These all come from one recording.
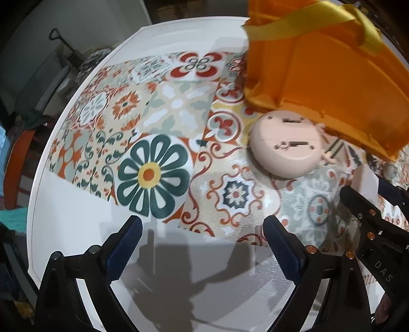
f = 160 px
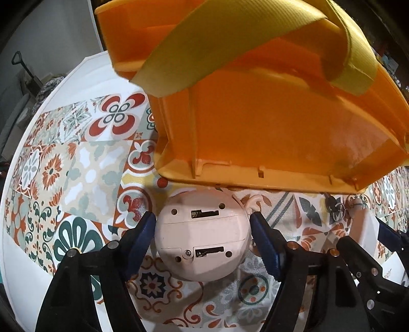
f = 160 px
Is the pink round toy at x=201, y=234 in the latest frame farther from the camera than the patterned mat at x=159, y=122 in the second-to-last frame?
Nope
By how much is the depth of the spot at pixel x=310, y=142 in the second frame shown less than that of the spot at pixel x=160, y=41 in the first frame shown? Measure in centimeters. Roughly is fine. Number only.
19
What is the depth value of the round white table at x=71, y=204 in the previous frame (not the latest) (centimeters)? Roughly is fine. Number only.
17
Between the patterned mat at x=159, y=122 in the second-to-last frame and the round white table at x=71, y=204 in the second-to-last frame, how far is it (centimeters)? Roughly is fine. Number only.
18
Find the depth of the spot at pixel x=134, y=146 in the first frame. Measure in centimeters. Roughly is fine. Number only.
18
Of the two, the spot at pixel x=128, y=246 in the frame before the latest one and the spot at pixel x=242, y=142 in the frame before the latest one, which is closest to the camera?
spot at pixel x=128, y=246 in the frame before the latest one
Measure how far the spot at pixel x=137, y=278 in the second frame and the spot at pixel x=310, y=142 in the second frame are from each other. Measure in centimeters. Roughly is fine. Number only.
18
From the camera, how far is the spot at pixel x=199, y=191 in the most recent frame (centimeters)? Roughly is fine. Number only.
12
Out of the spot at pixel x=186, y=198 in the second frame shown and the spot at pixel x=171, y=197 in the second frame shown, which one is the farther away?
spot at pixel x=171, y=197 in the second frame shown
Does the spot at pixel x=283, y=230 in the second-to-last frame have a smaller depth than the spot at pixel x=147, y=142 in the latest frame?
Yep
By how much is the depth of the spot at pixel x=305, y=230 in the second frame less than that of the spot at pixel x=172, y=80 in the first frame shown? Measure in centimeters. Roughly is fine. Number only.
8
